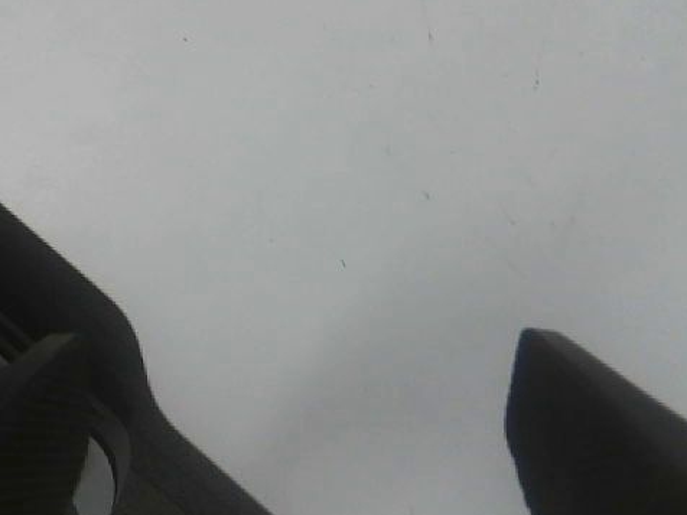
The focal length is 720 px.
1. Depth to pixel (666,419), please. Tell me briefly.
Pixel (666,419) lies at roughly 9.4cm from the camera.
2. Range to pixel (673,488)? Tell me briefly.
Pixel (673,488) is at a depth of 8.0cm.
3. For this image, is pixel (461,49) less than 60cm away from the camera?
yes
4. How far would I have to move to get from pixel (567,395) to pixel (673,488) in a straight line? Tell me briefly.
Measured in 3D, the distance from pixel (567,395) to pixel (673,488) is 2.4cm.
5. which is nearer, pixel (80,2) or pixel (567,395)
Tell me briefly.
Of pixel (80,2) and pixel (567,395), nearest the camera position is pixel (567,395).
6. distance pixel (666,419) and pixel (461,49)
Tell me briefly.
Going straight from pixel (666,419) to pixel (461,49) covers 30.3cm.
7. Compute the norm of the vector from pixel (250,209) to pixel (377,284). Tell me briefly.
Measured in 3D, the distance from pixel (250,209) to pixel (377,284) is 7.3cm.
